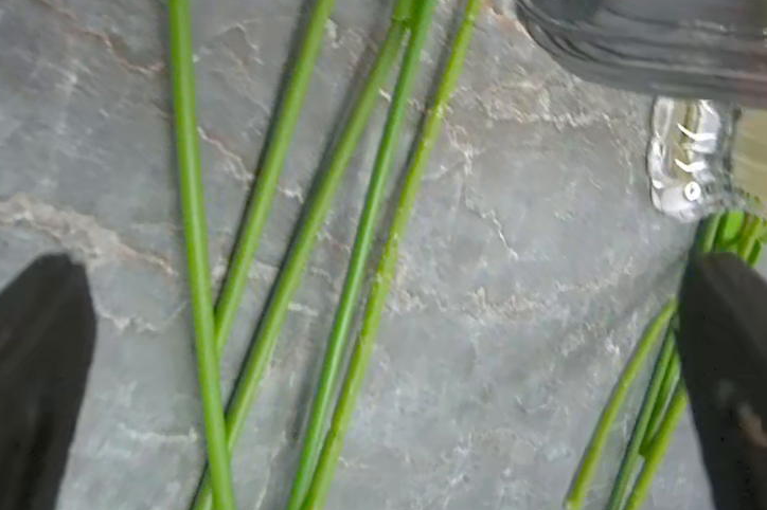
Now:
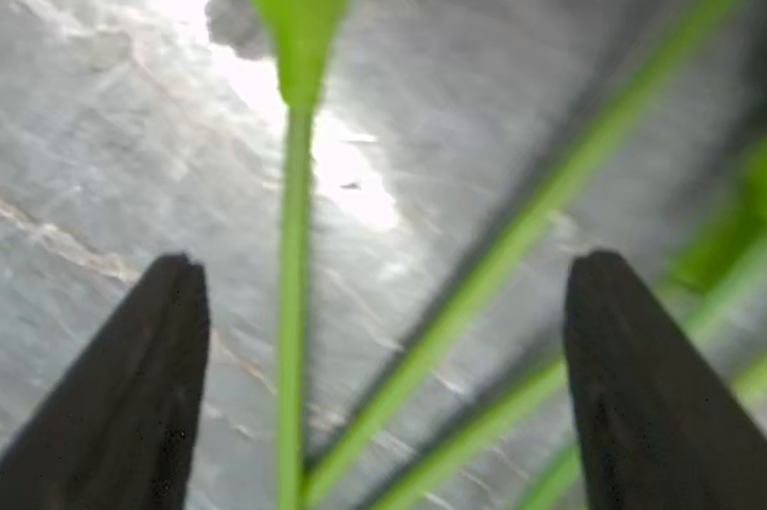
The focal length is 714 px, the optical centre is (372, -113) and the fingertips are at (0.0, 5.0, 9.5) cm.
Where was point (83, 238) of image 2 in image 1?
out of view
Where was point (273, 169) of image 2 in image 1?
[147, 55]
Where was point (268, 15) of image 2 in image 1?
out of view
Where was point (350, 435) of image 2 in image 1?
[232, 279]
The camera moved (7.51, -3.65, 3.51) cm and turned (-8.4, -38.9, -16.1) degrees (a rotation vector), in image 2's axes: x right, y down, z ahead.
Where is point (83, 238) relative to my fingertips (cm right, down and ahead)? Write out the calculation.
In image 1: out of view, so can't triangulate
Depth by eye: about 13.2 cm
Right of the camera: about -5.4 cm
Down from the camera: about 6.1 cm
From the fingertips = (right, down, depth) - fingertips = (-5.4, 6.1, 13.2) - (0.0, 5.0, 9.5) = (-5.4, 1.1, 3.7) cm
Would closing now pinch that exact spot? no
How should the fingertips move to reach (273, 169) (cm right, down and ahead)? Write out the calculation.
In image 1: (147, 55)
Lens distortion: small
Corrected for the turn = (147, 55) rotated by (8.4, 38.9, 16.1) degrees = (622, -52)
Parallax in x = 622 - 273 = 349 px
Pixels from centre = 622 - 372 = 250 px
Depth = (focal length * move right - pixels from centre * move ahead) / parallax = (714 * 7.51 - 250 * 3.51) / 349 = (5362.14 - 877.5) / 349 = 4484.64 / 349 = 12.8 cm
Right of the camera: about -1.8 cm
Down from the camera: about 4.8 cm
From the fingertips = (right, down, depth) - fingertips = (-1.8, 4.8, 12.8) - (0.0, 5.0, 9.5) = (-1.8, -0.2, 3.3) cm
Would closing now pinch that exact spot? no
